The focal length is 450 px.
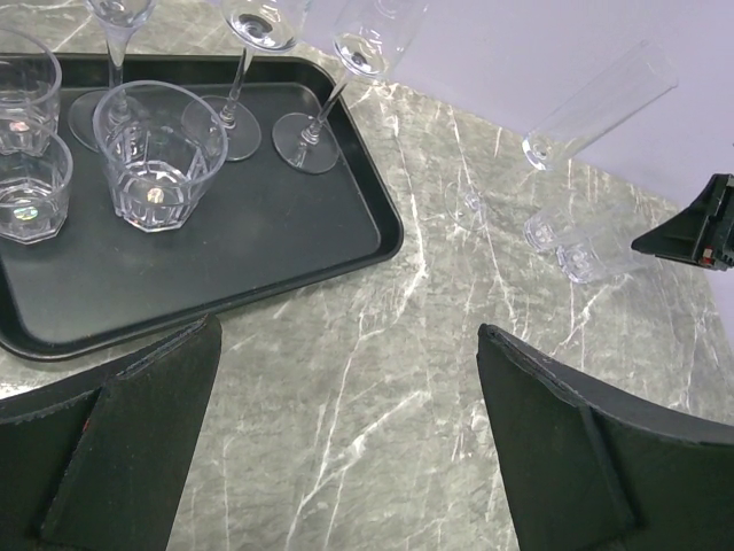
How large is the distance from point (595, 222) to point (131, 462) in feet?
2.40

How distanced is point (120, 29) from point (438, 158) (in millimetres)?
373

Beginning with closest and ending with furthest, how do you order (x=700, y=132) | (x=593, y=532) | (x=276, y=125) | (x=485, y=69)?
(x=593, y=532) → (x=276, y=125) → (x=485, y=69) → (x=700, y=132)

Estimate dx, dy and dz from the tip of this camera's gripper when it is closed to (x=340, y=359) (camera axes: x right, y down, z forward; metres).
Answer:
(-0.017, 0.055, 0.253)

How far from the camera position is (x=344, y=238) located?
0.45 metres

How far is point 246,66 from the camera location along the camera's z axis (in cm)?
35.9

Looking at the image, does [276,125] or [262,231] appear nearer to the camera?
[262,231]

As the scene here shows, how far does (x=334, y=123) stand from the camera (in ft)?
1.61

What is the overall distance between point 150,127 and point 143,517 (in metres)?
0.33

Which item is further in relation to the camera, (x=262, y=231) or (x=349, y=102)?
(x=349, y=102)

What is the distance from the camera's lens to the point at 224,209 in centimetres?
40.0

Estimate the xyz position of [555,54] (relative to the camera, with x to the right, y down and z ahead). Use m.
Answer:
(0.234, -0.276, 0.548)

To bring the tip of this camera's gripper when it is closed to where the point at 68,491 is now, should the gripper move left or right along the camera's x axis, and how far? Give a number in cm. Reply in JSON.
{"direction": "left", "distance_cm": 4.4}

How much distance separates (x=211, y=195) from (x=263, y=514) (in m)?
0.27

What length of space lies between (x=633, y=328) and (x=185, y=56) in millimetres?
656

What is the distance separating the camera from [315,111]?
492 millimetres

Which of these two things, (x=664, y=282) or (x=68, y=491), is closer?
(x=68, y=491)

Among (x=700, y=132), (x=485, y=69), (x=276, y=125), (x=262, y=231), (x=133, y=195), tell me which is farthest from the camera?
(x=700, y=132)

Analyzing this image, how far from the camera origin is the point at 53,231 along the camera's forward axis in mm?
326

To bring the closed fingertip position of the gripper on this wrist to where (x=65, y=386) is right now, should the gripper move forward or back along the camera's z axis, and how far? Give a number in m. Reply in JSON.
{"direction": "back", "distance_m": 0.060}

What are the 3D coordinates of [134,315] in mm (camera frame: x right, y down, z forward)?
(-173, 27, 334)

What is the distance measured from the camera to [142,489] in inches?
3.92

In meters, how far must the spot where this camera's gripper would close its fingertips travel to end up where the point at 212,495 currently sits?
0.24

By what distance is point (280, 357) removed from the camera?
1.240 feet

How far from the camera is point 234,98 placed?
1.281 feet

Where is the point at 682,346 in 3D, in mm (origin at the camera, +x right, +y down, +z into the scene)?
(489, 104, 684)

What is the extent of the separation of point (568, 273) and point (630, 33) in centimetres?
29.6
